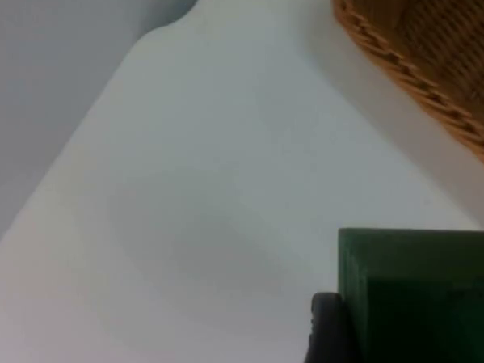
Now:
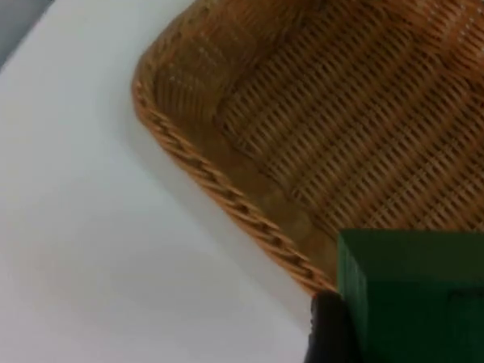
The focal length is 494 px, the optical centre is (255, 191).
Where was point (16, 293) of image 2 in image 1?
[216, 182]
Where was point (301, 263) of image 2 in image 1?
out of view
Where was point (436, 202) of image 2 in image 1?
out of view
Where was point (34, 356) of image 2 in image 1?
[231, 234]
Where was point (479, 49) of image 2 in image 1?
out of view
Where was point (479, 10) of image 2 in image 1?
out of view
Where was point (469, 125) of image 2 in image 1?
out of view
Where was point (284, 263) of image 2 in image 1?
[473, 146]
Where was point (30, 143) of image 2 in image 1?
[226, 58]
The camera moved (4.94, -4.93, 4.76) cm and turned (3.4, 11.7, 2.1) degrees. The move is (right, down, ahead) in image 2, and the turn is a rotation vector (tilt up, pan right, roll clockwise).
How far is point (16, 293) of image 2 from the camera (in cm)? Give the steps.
In image 1: (216, 182)
Lens distortion: small
Corrected for the turn = (216, 182) rotated by (-3.4, -11.7, -2.1) degrees = (111, 215)
Parallax in x = 111 - 16 = 95 px
Pixels from centre = 111 - 255 = -144 px
Depth = (focal length * move right - pixels from centre * move ahead) / parallax = (494 * 4.94 - (-144) * 4.76) / 95 = (2440.36 - (-685.44)) / 95 = 3125.8 / 95 = 32.9 cm
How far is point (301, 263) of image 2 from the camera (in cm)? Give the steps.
In image 1: out of view, so can't triangulate
Depth ~ 25.9 cm
